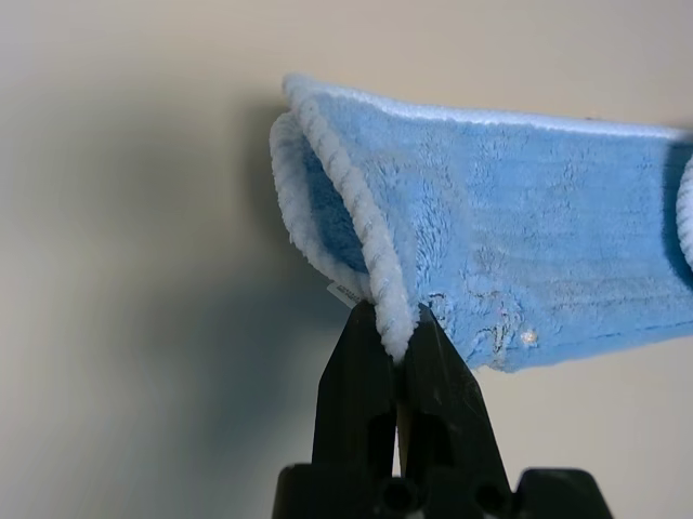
The camera's distance to the white edging at 393,315 comes out to 0.090 m.
Measured from the camera, the farther of the surface at 674,434 and the surface at 159,116 is the surface at 674,434.
Of the pair the surface at 620,177 and the surface at 606,57, the one farther out is the surface at 606,57.
The distance from the white edging at 393,315 to the surface at 159,116 is 0.103 m.
A straight line from the surface at 620,177 to the surface at 606,57 would be 0.080 m long.
The surface at 290,164 has a depth from the camera of 0.120 m.
From the lens, the surface at 130,64 is about 0.136 m away.
